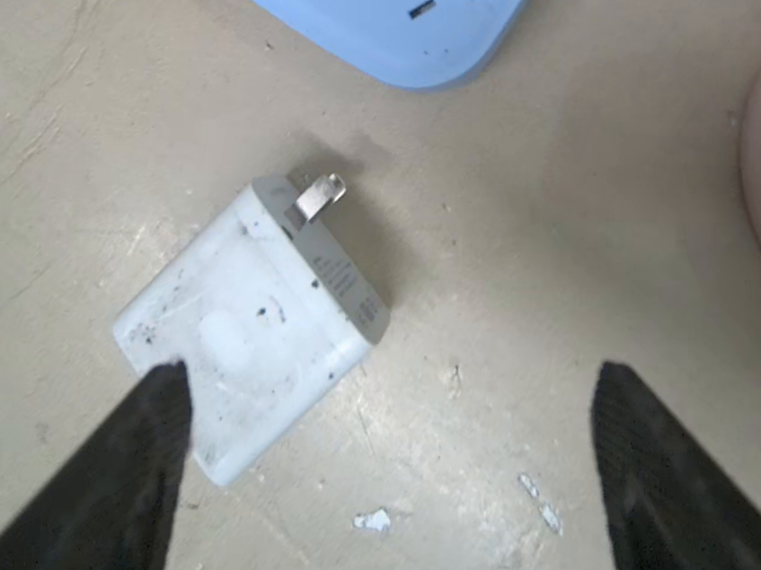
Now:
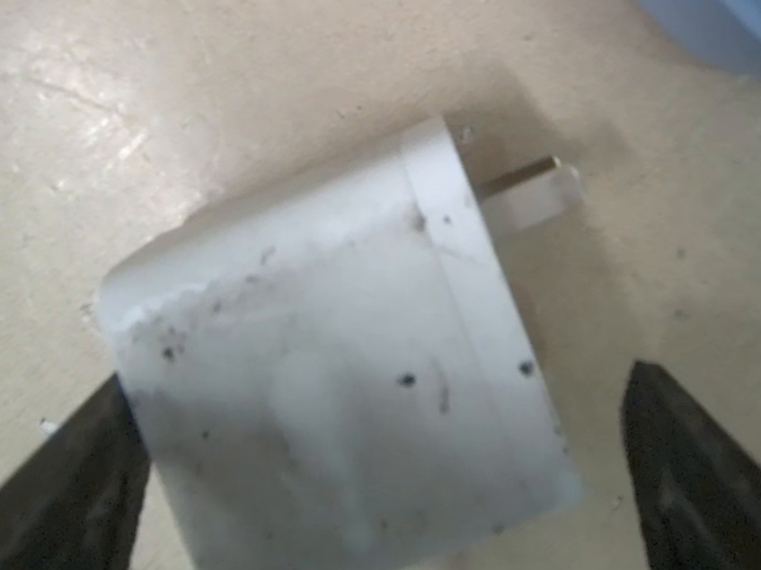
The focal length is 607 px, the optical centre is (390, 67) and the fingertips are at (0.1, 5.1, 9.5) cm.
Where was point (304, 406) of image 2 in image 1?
[218, 343]
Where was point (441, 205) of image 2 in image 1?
[252, 217]
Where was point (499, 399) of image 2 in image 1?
[307, 305]
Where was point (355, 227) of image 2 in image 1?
[216, 244]
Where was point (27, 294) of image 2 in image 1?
[98, 353]
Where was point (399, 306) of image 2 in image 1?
[246, 275]
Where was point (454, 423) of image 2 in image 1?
[290, 325]
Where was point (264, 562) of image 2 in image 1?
[222, 434]
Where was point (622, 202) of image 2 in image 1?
[403, 187]
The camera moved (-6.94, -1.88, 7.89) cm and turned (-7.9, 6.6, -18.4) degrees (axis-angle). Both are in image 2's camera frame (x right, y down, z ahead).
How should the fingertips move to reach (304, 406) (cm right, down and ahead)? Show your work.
Match in image 1: (218, 343)
Lens distortion: small
Without the rotation = (218, 343) rotated by (7.9, -6.6, 18.4) degrees = (84, 181)
Shift in y = 181 - 406 = -225 px
Pixels from centre = 181 - 67 = 114 px
Depth = (focal length * move down - pixels from centre * move ahead) / shift = (607 * (-1.88) - 114 * 7.89) / (-225) = (-1141.16 - 899.46) / (-225) = -2040.62 / (-225) = 9.1 cm
Right of the camera ≈ -1.3 cm
Down from the camera ≈ 4.7 cm
Offset = (right, down, depth) - fingertips = (-1.3, 4.7, 9.1) - (0.1, 5.1, 9.5) = (-1.4, -0.4, -0.4) cm
If I closed now, would that point be between the fingertips? yes
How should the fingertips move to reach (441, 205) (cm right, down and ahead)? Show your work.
Match in image 1: (252, 217)
Lens distortion: small
Without the rotation = (252, 217) rotated by (7.9, -6.6, 18.4) degrees = (152, 73)
Shift in x = 152 - 441 = -289 px
Pixels from centre = 152 - 390 = -238 px
Depth = (focal length * move right - pixels from centre * move ahead) / shift = (607 * (-6.94) - (-238) * 7.89) / (-289) = (-4212.58 - (-1877.82)) / (-289) = -2334.76 / (-289) = 8.1 cm
Right of the camera = (x - centre x) * depth / focal length = (441 - 390) * 8.1 / 607 = 0.7 cm
Down from the camera = (y - centre y) * depth / focal length = (205 - 67) * 8.1 / 607 = 1.8 cm
Offset = (right, down, depth) - fingertips = (0.7, 1.8, 8.1) - (0.1, 5.1, 9.5) = (0.6, -3.3, -1.4) cm
If I closed now, would that point be between the fingertips? no
